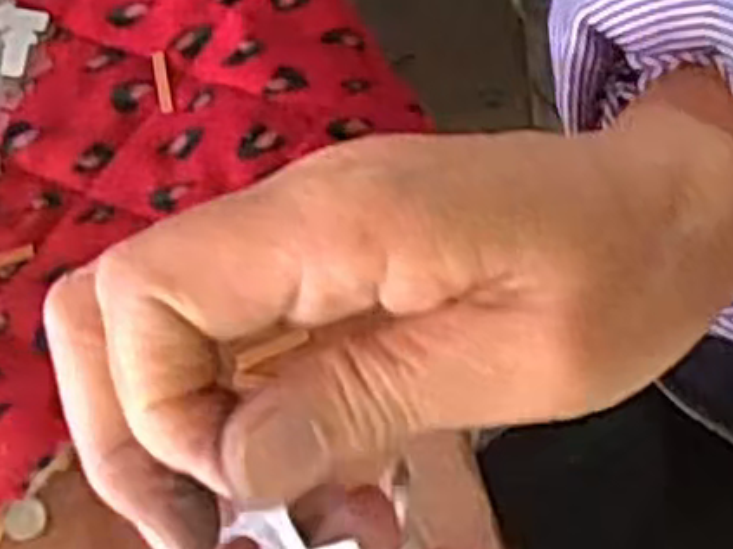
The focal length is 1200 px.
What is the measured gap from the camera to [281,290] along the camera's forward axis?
20.9 centimetres

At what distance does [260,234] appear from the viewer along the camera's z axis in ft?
0.673

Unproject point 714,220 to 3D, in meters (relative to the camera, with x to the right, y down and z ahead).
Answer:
(0.068, -0.010, 0.230)

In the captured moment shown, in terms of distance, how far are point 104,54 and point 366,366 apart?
207 mm

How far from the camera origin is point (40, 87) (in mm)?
382

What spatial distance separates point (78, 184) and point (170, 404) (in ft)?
0.576

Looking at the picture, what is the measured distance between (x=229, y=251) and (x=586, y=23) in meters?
0.124

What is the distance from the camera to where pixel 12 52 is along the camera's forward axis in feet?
1.275

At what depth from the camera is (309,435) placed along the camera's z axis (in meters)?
0.214

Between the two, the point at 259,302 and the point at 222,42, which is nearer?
the point at 259,302

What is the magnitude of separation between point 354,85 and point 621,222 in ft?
0.530

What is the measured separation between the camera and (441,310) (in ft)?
0.706

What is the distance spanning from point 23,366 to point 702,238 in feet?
0.669

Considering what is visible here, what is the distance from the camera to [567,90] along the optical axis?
29.5 centimetres

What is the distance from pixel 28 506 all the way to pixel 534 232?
0.191m

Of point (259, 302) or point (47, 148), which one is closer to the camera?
point (259, 302)

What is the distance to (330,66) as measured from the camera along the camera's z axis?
36.6cm

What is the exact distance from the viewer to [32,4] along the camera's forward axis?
39.4 cm

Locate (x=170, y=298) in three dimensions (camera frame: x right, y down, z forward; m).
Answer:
(-0.033, 0.004, 0.207)

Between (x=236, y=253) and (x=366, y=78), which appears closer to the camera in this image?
(x=236, y=253)

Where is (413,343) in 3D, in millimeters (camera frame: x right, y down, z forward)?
(8, 12, 214)
